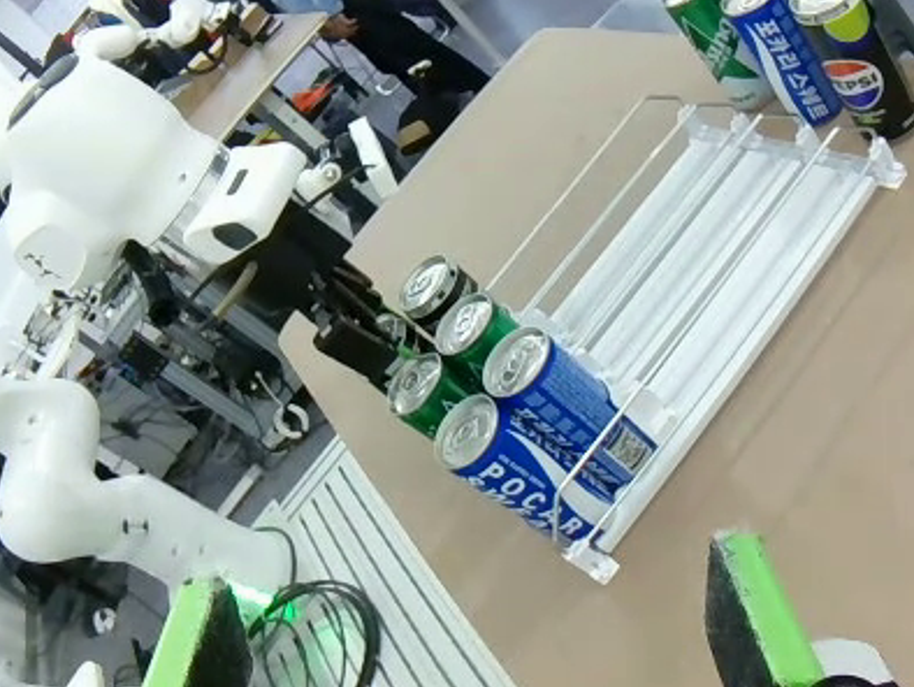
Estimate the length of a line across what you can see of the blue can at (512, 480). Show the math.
Actual span ≈ 4.3 cm
Edges: (495, 499), (541, 450)
Span in the image = √((541 − 495)² + (499 − 450)²) = 67 px
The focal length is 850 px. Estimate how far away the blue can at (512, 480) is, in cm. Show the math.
Distance = focal length × actual span ÷ span in the image = 850 × 4.3 ÷ 67 = 54.6 cm
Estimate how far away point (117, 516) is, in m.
0.89
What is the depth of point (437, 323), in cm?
63.4
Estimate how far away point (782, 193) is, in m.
0.66
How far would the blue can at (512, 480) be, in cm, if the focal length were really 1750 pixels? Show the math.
Distance = focal length × actual span ÷ span in the image = 1750 × 4.3 ÷ 67 = 112.3 cm
